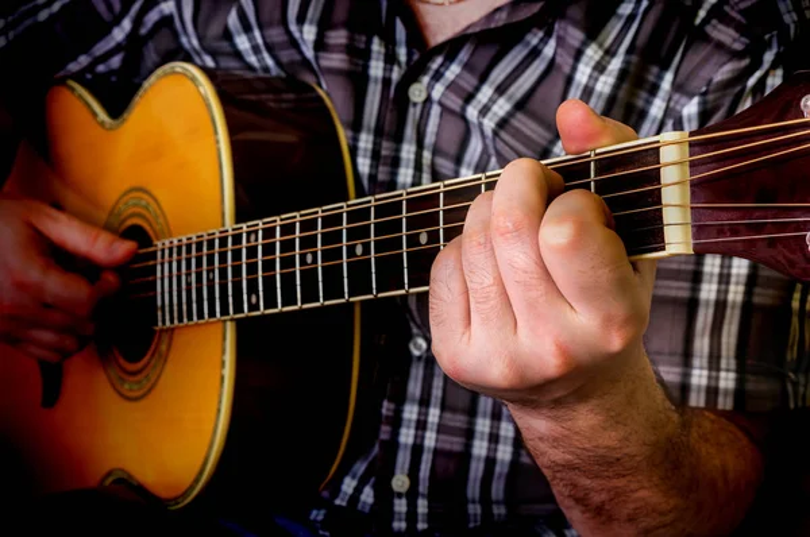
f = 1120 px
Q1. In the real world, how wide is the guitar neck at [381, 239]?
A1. approximately 57 mm

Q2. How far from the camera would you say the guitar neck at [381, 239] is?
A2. approximately 644 mm

